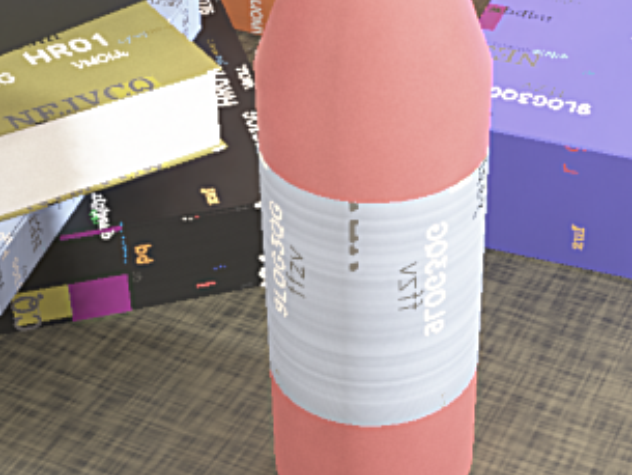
So how far is the spot at (496, 164) from the bottle @ (374, 129)? [centimetres] Roughly is fine. Return JSON.
Answer: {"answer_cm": 17}
What is the range offset of the spot at (504, 341) behind the bottle @ (374, 129)? [centimetres] Roughly is fine. Return JSON.
Answer: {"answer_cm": 14}
The spot at (220, 283) and the spot at (363, 135): which one is nearer to the camera? Return JSON.
Answer: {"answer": "spot at (363, 135)"}
How far off is the spot at (17, 173) from whoever took this picture? [centimetres] Roughly is fine. Return JSON.
Answer: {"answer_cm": 46}
How far away from the viewer does the spot at (521, 110) sit? [centimetres] Roughly is fine. Return JSON.
Answer: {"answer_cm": 51}
How far into the scene is the spot at (496, 164), counting from the camera? [centimetres] Roughly is fine. Return JSON.
Answer: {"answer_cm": 51}
